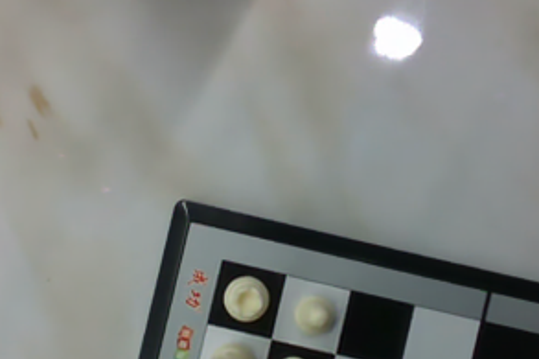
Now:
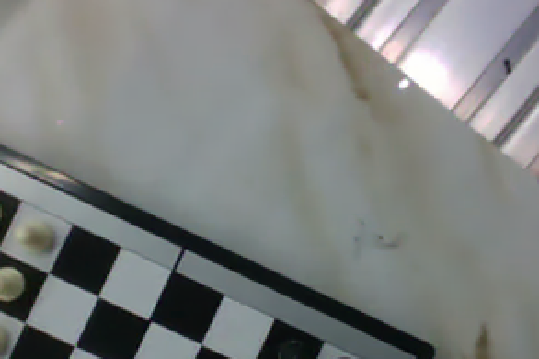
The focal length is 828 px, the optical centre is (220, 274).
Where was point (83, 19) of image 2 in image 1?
[301, 46]
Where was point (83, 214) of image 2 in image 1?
[361, 276]
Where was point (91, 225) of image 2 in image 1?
[373, 287]
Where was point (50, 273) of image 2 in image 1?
[337, 353]
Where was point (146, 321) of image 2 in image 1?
out of view
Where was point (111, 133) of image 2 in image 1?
[360, 173]
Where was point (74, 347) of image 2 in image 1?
out of view
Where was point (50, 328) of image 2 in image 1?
out of view
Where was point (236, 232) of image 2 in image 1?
[530, 259]
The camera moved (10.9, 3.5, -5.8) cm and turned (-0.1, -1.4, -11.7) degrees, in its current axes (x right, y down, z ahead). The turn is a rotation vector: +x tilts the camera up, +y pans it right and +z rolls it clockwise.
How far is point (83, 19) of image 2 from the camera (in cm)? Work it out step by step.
In image 1: (301, 46)
Lens distortion: small
Corrected for the turn = (301, 46) rotated by (0.1, 1.4, 11.7) degrees = (366, 67)
Disparity in x = 366 − 83 = 283 px
Pixels from centre = 366 − 220 = 146 px
Depth = (focal length × move right − pixels from centre × move ahead) / disparity = (828 × 10.9 − 146 × (-5.8)) / 283 = (9025.2 − (-846.8)) / 283 = 9872 / 283 = 34.9 cm
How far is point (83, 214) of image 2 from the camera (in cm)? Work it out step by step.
In image 1: (361, 276)
Lens distortion: small
Corrected for the turn = (361, 276) rotated by (0.1, 1.4, 11.7) degrees = (379, 305)
Disparity in x = 379 − 83 = 296 px
Pixels from centre = 379 − 220 = 159 px
Depth = (focal length × move right − pixels from centre × move ahead) / disparity = (828 × 10.9 − 159 × (-5.8)) / 296 = (9025.2 − (-922.2)) / 296 = 9947.4 / 296 = 33.6 cm
